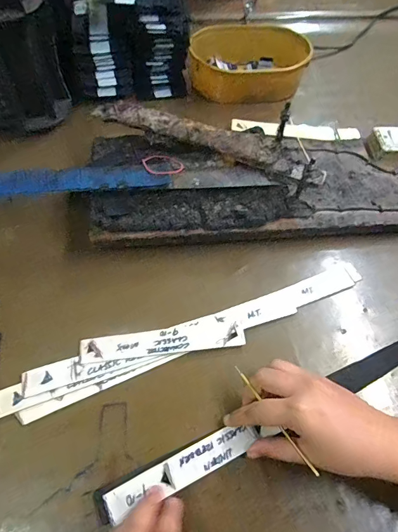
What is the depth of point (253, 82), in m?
0.58
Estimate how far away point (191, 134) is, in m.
0.43
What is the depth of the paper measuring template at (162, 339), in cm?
37.9
